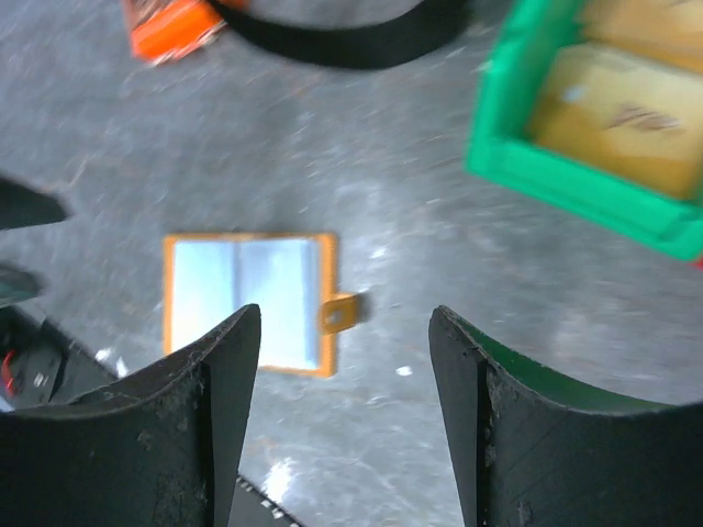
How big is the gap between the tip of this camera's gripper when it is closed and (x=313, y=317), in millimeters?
165

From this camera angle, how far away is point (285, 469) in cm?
33.3

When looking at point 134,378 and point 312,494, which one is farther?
point 312,494

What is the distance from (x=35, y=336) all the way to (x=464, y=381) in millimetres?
485

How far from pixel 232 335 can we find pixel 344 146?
0.714ft

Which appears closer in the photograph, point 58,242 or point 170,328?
point 170,328

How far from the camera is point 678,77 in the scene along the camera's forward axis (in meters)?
0.222

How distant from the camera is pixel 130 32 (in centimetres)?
38.5

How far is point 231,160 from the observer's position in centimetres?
34.4

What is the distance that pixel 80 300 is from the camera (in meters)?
0.421

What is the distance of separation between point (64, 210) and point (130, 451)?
25.2cm

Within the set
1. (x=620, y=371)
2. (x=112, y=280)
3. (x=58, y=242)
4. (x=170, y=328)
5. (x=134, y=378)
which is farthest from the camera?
(x=58, y=242)

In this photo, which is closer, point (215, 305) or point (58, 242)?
point (215, 305)

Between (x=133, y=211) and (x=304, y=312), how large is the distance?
19.8 centimetres

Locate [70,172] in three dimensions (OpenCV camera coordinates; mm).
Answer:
(-276, -91, 422)

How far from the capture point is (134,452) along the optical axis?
0.205 feet

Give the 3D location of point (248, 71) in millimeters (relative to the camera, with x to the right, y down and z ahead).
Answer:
(-79, -151, 335)

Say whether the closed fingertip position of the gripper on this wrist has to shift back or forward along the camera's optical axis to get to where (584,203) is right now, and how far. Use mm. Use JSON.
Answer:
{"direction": "forward", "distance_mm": 67}

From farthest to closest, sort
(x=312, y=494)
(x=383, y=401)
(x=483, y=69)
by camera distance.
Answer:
(x=312, y=494) → (x=383, y=401) → (x=483, y=69)

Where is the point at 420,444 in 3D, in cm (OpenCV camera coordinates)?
(4.8, 12.1, 29.0)

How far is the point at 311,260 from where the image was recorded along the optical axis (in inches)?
12.40

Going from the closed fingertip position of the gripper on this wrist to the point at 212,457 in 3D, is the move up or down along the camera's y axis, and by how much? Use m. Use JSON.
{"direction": "down", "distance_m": 0.026}

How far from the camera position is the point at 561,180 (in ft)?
0.706

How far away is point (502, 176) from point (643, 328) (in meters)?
0.116

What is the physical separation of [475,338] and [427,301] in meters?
0.175

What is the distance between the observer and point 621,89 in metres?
0.232

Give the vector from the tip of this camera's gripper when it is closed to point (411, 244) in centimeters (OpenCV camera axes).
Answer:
(4.3, -3.1, 13.9)
